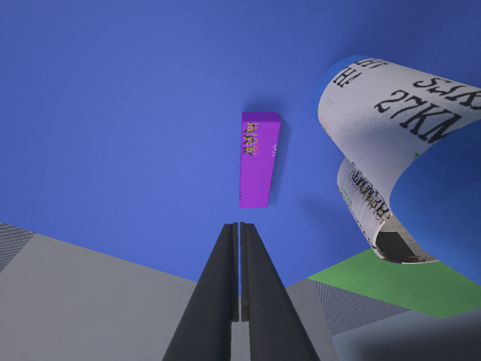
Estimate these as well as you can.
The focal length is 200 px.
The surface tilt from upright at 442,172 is 0 deg.
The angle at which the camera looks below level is 50 deg.
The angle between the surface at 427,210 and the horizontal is 90 deg.
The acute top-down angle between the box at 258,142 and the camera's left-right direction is 89 deg.
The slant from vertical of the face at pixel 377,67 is 0 deg.
